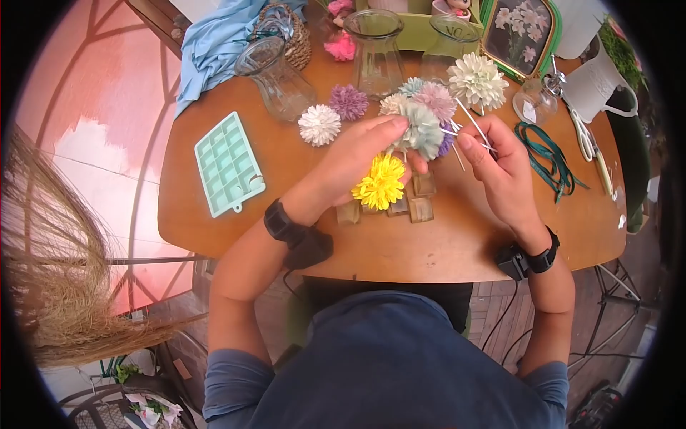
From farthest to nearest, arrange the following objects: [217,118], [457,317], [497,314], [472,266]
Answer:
[497,314]
[457,317]
[217,118]
[472,266]

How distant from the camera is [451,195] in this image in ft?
0.976

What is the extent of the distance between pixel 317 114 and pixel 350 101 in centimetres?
5.2

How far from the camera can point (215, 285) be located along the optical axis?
11.04 inches

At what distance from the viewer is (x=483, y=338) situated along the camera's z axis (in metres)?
0.902

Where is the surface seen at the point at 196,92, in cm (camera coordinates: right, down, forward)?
(-33.8, -29.5, 38.3)

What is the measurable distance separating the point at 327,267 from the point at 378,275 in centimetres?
7.6

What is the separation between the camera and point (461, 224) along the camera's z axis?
0.955 ft

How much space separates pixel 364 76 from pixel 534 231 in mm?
337

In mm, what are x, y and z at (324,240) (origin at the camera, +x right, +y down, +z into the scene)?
(-16, 27, 251)

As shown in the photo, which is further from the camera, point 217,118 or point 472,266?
point 217,118

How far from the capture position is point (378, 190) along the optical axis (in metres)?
0.222

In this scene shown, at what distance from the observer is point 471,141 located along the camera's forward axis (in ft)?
0.558

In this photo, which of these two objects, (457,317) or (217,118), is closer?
(217,118)

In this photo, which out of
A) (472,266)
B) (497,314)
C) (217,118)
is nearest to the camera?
(472,266)

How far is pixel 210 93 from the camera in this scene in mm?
424

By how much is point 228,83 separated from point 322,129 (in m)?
0.328

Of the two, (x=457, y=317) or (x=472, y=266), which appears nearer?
(x=472, y=266)

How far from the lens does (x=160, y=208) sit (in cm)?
42.5

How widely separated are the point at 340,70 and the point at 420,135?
280 millimetres

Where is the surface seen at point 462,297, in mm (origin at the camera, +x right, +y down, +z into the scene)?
(322, 211, 476)

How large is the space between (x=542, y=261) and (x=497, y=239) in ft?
0.305

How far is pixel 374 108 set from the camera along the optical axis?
1.070 ft
